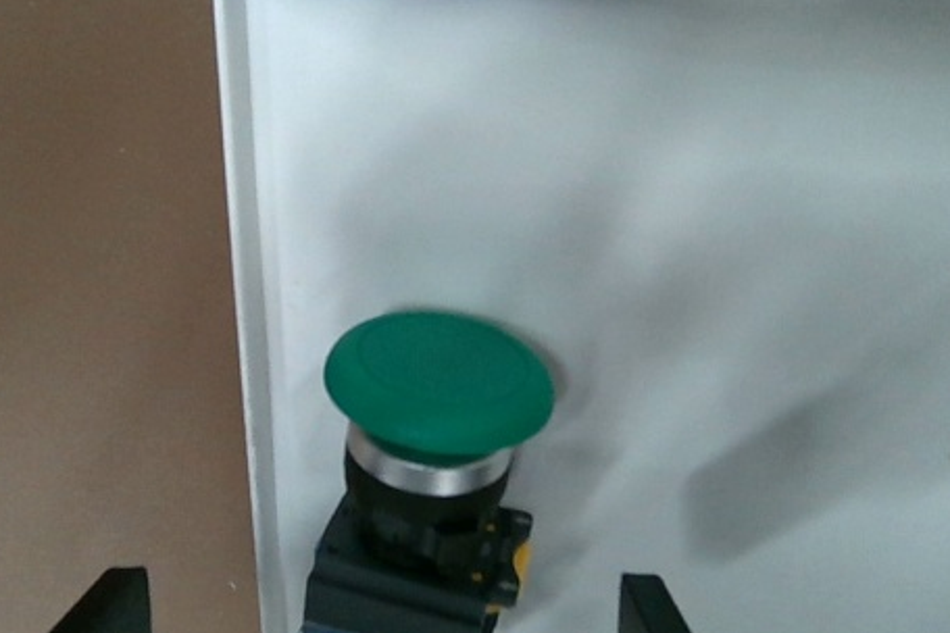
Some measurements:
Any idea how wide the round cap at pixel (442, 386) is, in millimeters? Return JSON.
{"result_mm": 54}
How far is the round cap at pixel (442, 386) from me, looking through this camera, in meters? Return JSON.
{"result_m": 0.193}
